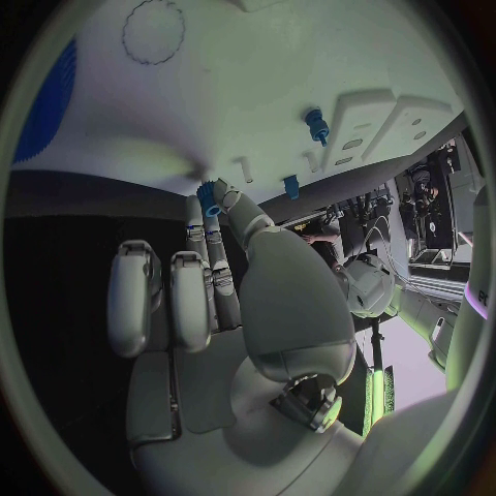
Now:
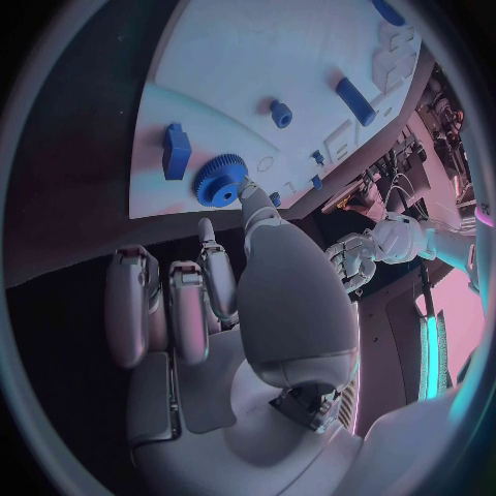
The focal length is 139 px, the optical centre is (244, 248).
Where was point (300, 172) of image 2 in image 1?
[269, 145]
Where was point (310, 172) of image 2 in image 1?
[287, 160]
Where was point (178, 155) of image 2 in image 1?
moved
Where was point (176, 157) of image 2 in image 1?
moved
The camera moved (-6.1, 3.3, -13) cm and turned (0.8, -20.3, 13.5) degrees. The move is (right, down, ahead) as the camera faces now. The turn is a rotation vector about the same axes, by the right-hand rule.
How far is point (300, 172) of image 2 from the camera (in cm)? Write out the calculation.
Match in image 1: (269, 145)
Lens distortion: too large to triangulate
Estimated depth ≈ 22.8 cm
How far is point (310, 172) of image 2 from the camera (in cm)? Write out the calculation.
Match in image 1: (287, 160)
Lens distortion: too large to triangulate
Estimated depth ≈ 24.7 cm
